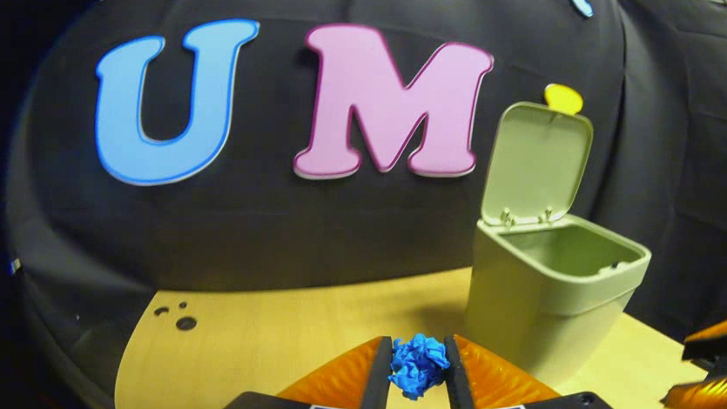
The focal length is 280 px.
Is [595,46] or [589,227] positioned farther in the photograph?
[595,46]

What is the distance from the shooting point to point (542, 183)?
0.360 metres

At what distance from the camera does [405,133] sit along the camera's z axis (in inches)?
19.21

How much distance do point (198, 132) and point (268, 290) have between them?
1.347ft

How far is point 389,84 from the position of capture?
44.3 centimetres

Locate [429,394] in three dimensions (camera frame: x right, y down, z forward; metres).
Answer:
(0.085, 0.333, 0.326)

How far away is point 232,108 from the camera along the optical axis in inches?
15.74

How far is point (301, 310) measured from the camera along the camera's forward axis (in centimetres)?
55.6

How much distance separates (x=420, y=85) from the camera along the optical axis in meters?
0.457

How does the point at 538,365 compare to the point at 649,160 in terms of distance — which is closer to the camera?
the point at 538,365

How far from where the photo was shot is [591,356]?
1.060 ft

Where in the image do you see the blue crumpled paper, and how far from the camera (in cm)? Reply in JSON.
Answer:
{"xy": [417, 365], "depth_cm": 10.4}

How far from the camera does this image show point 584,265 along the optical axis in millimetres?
341

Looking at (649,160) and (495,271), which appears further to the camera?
(649,160)

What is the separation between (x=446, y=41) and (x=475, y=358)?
0.555m

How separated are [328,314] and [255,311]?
166 mm

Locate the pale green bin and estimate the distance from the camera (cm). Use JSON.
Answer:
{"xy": [548, 296], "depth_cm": 20.6}

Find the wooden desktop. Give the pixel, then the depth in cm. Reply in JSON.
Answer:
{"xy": [266, 343], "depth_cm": 44.7}

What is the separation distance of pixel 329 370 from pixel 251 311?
540 mm

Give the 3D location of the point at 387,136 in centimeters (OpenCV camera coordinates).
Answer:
(3.9, -13.9, 48.3)
